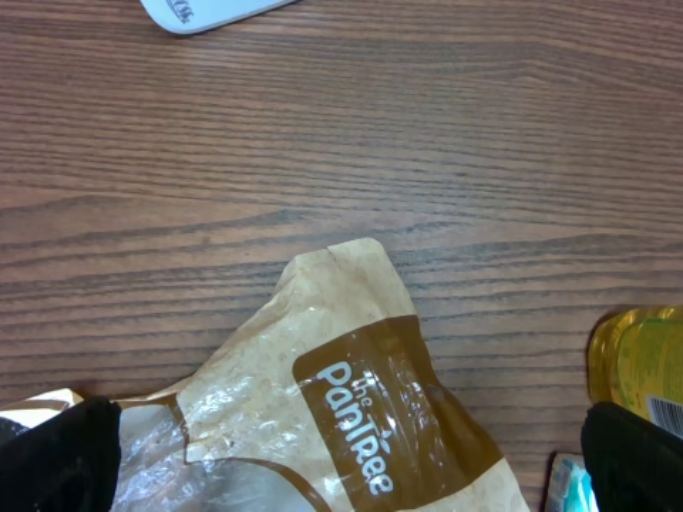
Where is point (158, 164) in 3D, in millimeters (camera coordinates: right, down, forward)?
(-93, -47, 238)

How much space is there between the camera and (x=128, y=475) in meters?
0.18

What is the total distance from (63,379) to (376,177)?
0.597 feet

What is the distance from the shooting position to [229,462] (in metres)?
0.18

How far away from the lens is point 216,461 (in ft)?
0.58

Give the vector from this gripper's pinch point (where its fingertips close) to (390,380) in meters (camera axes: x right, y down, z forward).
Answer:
(0.015, 0.014, 0.084)

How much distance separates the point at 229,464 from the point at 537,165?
0.20m

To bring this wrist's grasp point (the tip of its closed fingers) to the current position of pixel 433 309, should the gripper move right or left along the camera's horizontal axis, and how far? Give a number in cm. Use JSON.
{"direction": "right", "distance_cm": 4.1}

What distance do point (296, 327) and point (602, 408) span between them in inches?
4.82

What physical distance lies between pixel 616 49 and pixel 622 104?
3.2 centimetres

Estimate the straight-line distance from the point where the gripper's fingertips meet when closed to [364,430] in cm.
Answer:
8.8

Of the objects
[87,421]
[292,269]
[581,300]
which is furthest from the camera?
[581,300]

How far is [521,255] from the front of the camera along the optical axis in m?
0.23

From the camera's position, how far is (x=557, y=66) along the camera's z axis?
9.45 inches

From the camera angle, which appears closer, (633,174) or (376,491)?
(376,491)

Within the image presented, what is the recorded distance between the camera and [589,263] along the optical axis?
0.748ft

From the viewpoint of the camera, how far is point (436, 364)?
0.735ft

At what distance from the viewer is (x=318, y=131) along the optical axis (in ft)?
0.78

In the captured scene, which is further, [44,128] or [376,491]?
[44,128]

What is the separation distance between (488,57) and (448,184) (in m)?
0.07

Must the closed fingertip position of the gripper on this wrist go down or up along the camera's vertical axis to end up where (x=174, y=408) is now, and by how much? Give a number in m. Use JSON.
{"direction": "down", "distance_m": 0.025}

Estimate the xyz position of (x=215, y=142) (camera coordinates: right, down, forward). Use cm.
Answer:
(-6.4, -5.8, 23.9)

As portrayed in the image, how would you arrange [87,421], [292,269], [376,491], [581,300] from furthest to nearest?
[581,300]
[292,269]
[376,491]
[87,421]

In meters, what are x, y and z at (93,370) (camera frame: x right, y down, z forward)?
(-0.120, 0.055, 0.228)

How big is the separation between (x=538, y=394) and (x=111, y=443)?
19.5 cm

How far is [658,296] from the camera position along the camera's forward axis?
225mm

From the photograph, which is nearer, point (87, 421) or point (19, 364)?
point (87, 421)
